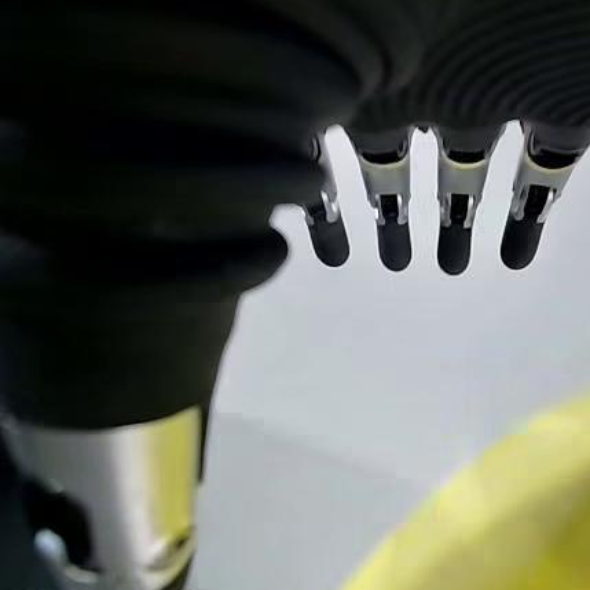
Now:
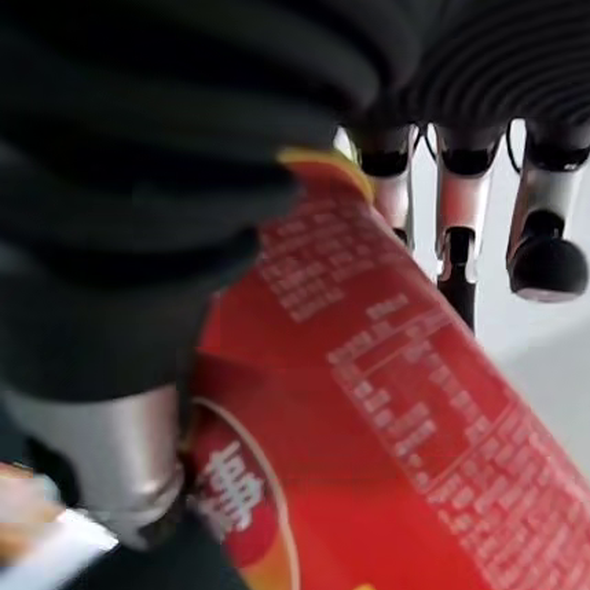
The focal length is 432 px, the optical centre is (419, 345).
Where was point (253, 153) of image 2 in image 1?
on the gripper
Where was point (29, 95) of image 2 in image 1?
on the gripper
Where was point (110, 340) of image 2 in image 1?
on the gripper
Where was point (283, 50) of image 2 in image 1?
on the gripper
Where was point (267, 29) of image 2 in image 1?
on the gripper
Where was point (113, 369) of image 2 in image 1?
on the gripper
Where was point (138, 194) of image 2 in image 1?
on the gripper
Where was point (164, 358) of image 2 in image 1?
on the gripper
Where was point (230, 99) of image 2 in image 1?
on the gripper
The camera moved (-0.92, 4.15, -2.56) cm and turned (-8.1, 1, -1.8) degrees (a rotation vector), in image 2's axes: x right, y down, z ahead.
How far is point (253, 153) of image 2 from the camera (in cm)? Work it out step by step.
In image 1: it moves with the camera, so can't triangulate
Estimated depth: about 5.1 cm
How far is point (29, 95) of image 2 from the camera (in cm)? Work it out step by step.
In image 1: it moves with the camera, so can't triangulate
Estimated depth: about 3.8 cm
